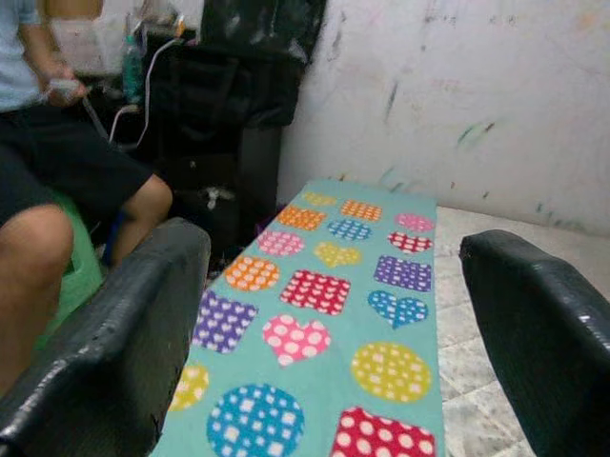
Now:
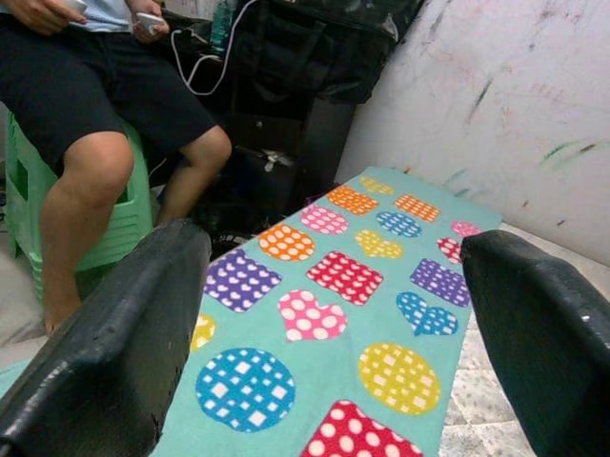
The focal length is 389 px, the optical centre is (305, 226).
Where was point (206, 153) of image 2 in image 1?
[147, 205]
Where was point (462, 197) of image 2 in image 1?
[398, 191]
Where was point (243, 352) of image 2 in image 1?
[243, 390]
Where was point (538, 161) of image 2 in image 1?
[453, 145]
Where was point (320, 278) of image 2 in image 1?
[294, 299]
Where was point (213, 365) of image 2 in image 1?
[217, 411]
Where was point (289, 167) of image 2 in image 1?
[231, 199]
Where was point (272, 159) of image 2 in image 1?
[213, 196]
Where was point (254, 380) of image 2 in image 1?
[261, 414]
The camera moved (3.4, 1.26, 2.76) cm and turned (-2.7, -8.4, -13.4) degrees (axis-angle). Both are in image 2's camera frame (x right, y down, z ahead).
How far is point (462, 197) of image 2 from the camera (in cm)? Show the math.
Match in image 1: (398, 191)
Lens distortion: small
With the camera's turn undone = (398, 191) rotated by (2.7, 8.4, 13.4) degrees = (469, 201)
Disparity in x = 469 - 462 = 7 px, too small to triangulate
Depth by eye ≈ 138.5 cm
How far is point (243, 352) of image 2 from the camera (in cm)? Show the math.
Match in image 1: (243, 390)
Lens distortion: small
With the camera's turn undone = (243, 390) rotated by (2.7, 8.4, 13.4) degrees = (268, 355)
Disparity in x = 268 - 243 = 25 px
Pixels from centre = 268 - 305 = -37 px
Depth = (focal length · move right - pixels from centre · move ahead) / disparity = (389 · 3.4 - (-37) · 2.76) / 25 = (1322.6 - (-102.12)) / 25 = 1424.72 / 25 = 57.0 cm
